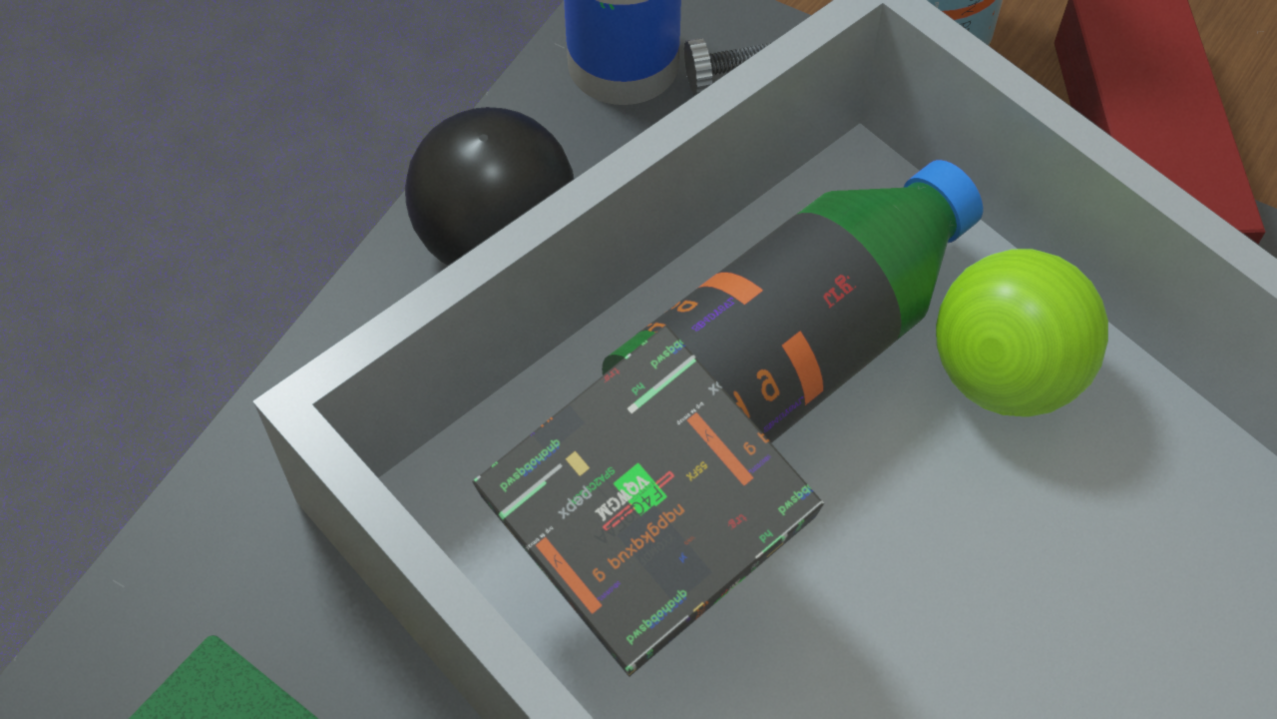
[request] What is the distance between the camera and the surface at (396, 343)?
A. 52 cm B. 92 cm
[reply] A
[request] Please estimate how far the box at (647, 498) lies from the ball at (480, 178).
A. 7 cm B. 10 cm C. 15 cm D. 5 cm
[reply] C
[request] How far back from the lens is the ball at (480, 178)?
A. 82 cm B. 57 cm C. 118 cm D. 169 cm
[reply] B
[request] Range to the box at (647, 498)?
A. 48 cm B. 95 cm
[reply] A
